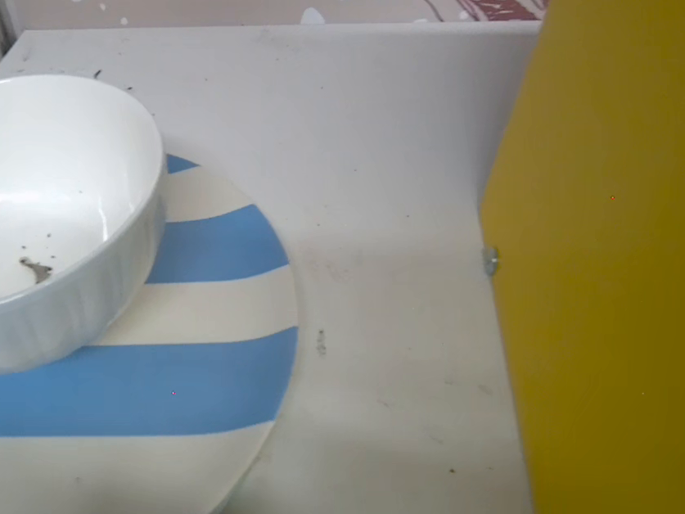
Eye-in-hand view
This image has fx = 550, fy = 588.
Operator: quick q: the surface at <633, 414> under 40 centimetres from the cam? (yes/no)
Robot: Yes.
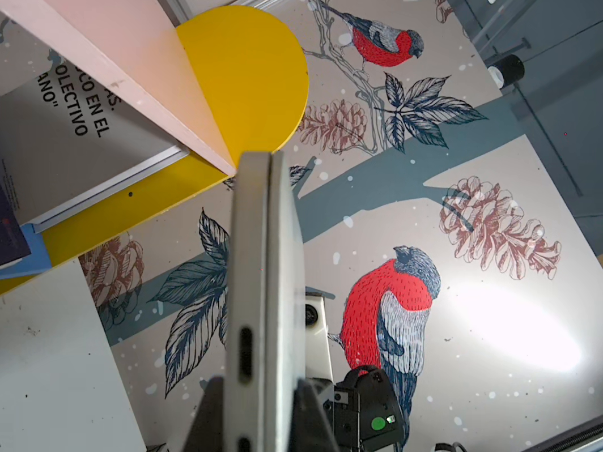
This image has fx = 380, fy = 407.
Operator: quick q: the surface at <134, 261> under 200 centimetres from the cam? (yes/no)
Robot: Yes.
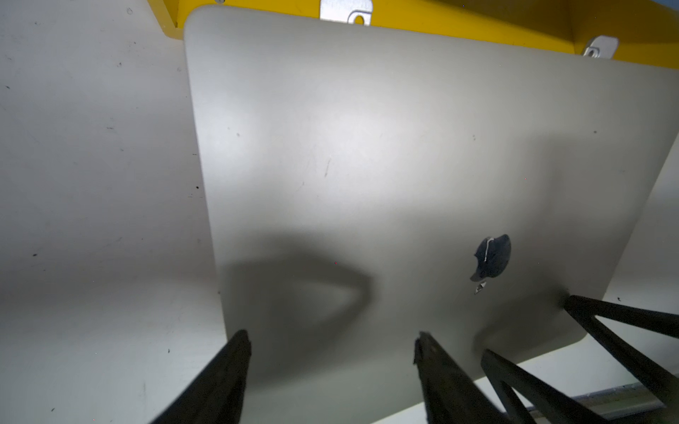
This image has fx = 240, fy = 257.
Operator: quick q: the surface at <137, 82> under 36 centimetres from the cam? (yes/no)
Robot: Yes.
